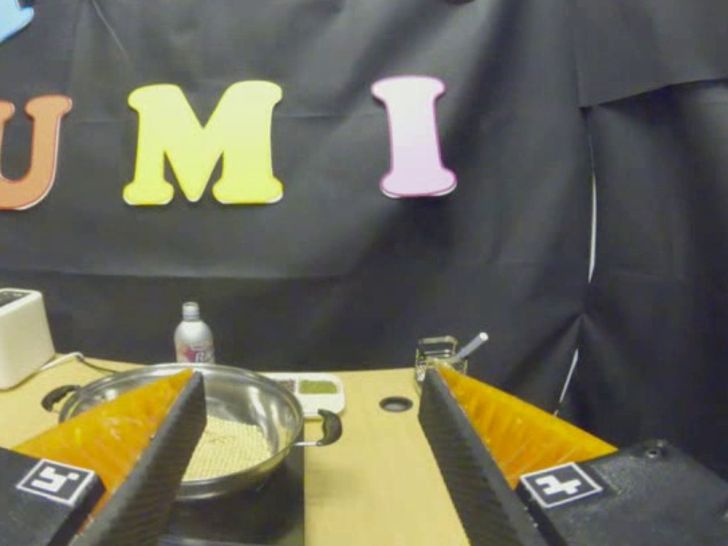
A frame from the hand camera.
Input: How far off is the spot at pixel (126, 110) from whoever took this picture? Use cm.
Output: 79.6 cm.
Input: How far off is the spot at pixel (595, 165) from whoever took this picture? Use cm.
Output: 92.3 cm.
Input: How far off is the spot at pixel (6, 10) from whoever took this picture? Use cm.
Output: 63.4 cm.
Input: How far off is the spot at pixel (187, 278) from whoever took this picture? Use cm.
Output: 89.3 cm.
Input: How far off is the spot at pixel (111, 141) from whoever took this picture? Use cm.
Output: 80.4 cm.
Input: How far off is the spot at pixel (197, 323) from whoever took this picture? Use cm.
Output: 66.0 cm.
